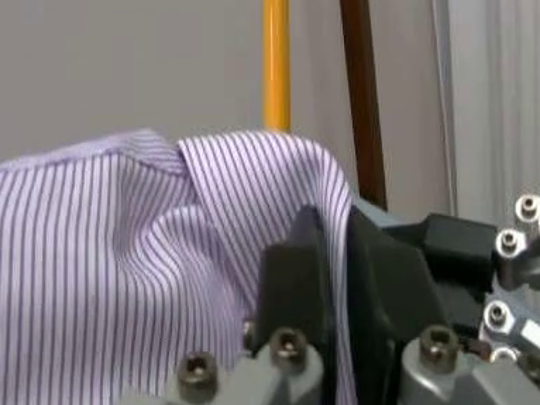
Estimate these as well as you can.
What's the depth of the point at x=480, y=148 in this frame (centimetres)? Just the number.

94.8

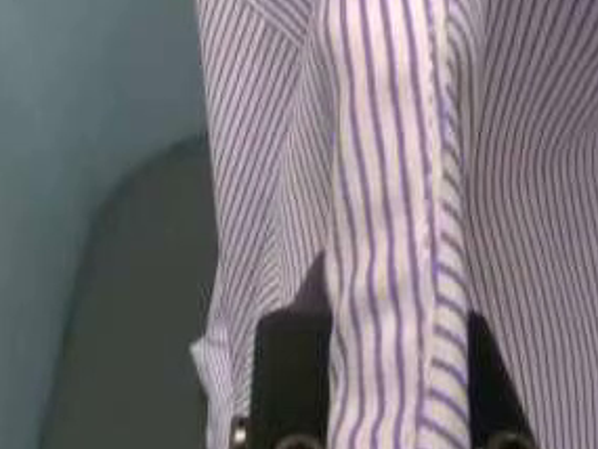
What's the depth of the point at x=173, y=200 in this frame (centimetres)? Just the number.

78.6

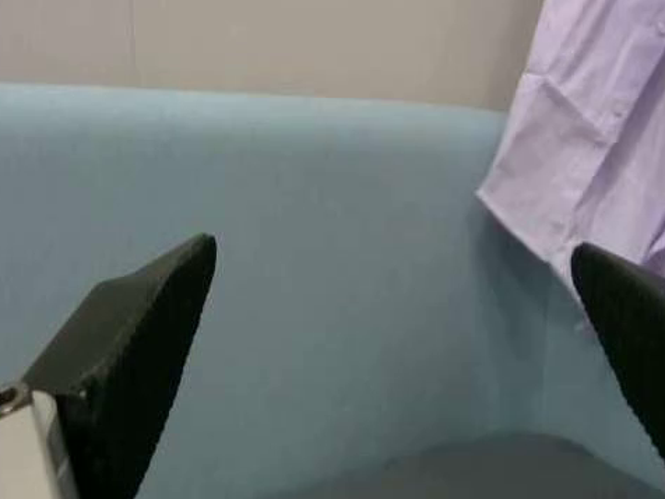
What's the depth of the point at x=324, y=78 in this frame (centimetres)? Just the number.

73.1

